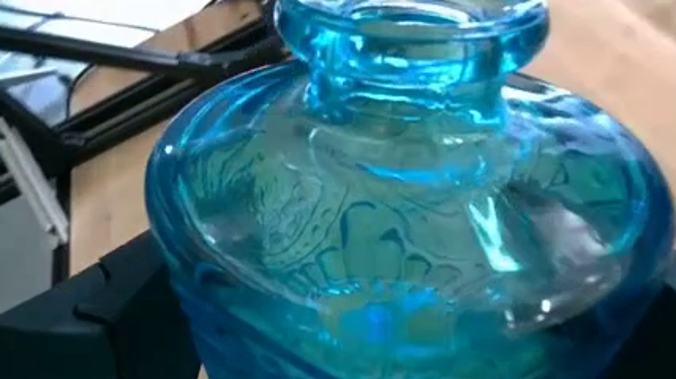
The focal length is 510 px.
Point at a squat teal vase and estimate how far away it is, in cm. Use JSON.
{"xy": [409, 207], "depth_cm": 6.3}
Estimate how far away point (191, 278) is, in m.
0.065
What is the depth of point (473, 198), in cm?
6.5
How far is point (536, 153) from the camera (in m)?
0.071
